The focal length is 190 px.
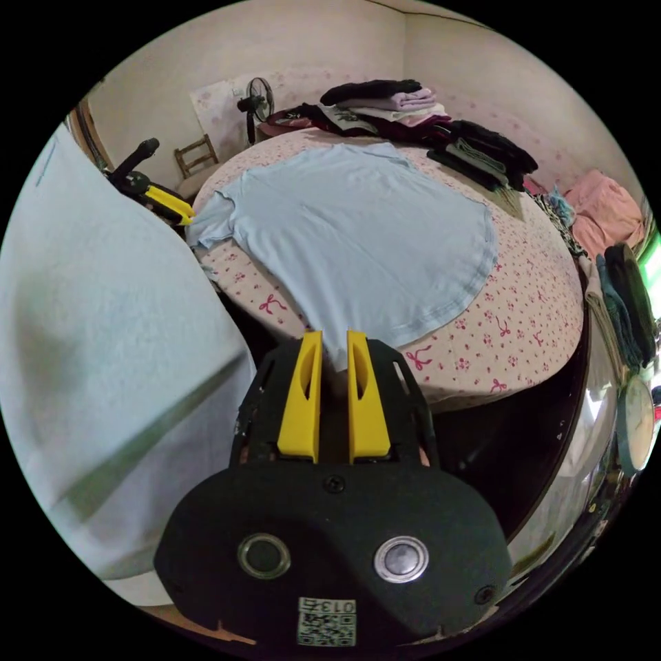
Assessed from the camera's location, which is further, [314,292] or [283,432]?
[314,292]

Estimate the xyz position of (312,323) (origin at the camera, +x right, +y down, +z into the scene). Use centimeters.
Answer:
(-2.0, -1.3, 20.0)

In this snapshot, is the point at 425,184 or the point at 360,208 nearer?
the point at 360,208

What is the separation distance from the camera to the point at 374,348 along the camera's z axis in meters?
0.101

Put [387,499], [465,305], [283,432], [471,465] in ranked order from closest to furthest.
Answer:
[387,499]
[283,432]
[465,305]
[471,465]

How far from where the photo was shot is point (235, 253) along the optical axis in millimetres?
244

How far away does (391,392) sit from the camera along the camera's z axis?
7.8 centimetres

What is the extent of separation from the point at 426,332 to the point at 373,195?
26.5 centimetres

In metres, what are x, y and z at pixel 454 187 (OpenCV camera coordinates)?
(0.296, -0.359, 0.327)

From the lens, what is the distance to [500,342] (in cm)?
18.6

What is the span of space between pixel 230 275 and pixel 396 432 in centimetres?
25.8

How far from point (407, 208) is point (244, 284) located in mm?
288

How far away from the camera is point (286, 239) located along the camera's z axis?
0.811 feet

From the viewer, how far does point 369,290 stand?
21.1 cm

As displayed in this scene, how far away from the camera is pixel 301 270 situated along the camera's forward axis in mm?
226

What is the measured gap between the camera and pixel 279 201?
291 mm

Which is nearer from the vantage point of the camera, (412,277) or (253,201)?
(412,277)

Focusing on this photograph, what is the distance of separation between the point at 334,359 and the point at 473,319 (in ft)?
0.580

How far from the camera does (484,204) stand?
0.309 metres

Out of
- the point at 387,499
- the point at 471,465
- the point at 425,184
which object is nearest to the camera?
the point at 387,499

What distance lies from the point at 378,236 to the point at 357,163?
1.004ft

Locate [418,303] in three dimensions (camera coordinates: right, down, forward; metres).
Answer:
(0.097, -0.036, 0.203)

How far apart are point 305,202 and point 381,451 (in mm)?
351
